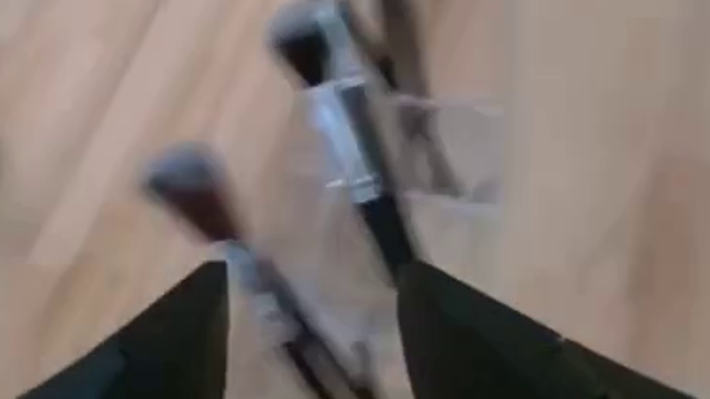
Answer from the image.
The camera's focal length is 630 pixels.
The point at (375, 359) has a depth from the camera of 0.259 metres.
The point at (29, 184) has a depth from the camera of 0.284 metres.
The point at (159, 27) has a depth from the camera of 0.322 metres.
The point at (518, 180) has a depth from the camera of 0.291 metres.
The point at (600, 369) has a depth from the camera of 0.072 metres.
